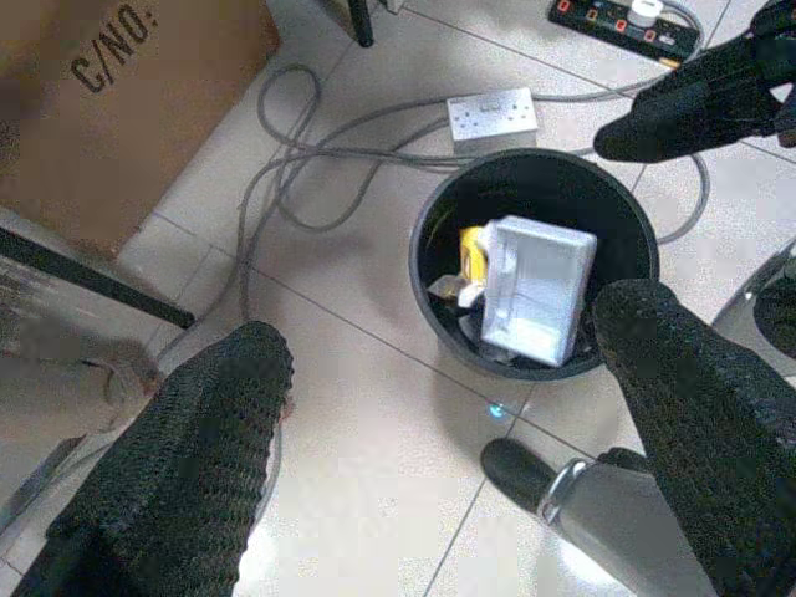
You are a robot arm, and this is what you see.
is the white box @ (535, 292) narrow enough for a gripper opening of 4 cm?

no

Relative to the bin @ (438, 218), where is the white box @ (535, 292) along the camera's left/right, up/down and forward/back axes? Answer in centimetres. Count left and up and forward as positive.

-10.5, -8.2, -0.5

